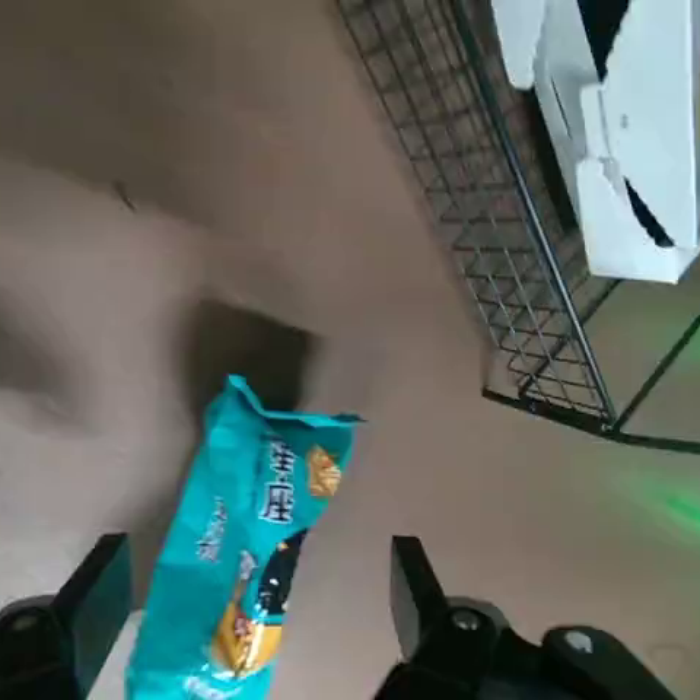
Before grasping, in my camera's picture, do I need to go up or down to point straight at the teal chip bag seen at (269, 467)?
[1] down [2] up
[2]
Report the distance the teal chip bag lies ahead of the fingertips along the gripper's heading. Round it.
1 cm
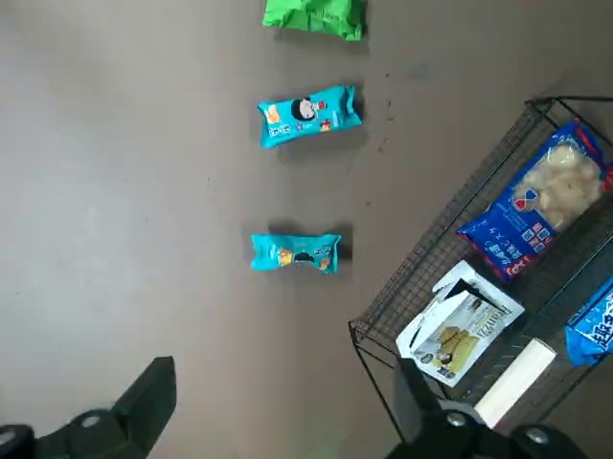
Before grasping, in my camera's picture, do I need to go up or down to point straight at the teal-blue chips bag seen at (327, 110)?
[1] down [2] up
[2]
Report the distance the green chip bag seen at (332, 16) lies ahead of the fingertips along the gripper's heading.
[1] 12 cm [2] 31 cm [3] 50 cm [4] 19 cm
[2]
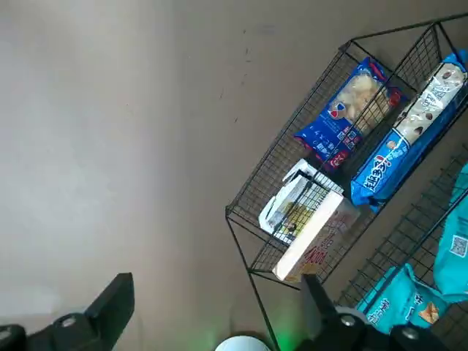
Report the distance the teal chip bag seen at (450, 266) lies ahead of the fingertips along the gripper's heading.
[1] 7 cm [2] 12 cm [3] 4 cm [4] 2 cm
[1]
